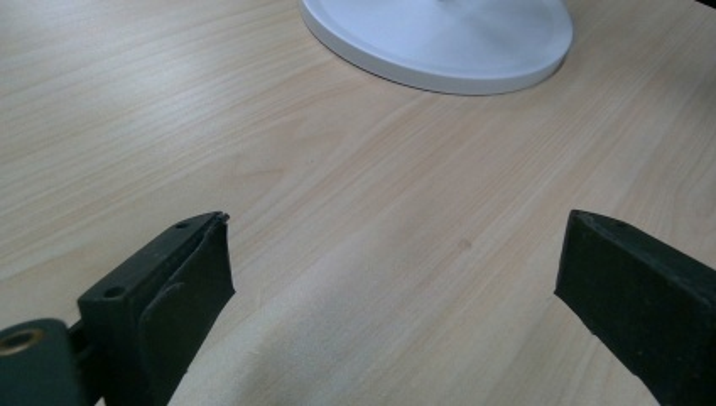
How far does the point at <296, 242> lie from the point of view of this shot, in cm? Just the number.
15.9
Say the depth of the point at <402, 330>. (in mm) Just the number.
143
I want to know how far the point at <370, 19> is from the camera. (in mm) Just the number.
248
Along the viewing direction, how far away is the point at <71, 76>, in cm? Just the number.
20.3
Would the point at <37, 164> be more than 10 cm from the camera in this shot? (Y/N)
Y
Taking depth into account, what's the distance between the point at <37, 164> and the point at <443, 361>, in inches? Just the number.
7.8
